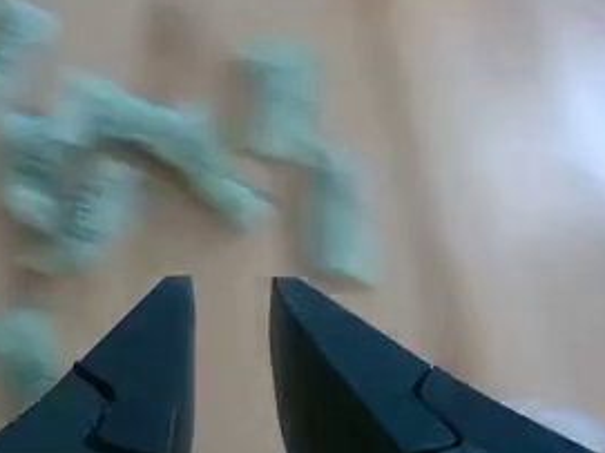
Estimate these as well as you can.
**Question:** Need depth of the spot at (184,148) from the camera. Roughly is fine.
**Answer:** 271 millimeters

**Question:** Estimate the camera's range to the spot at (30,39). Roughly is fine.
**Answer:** 272 millimeters

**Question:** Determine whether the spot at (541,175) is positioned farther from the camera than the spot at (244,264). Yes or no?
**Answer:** yes

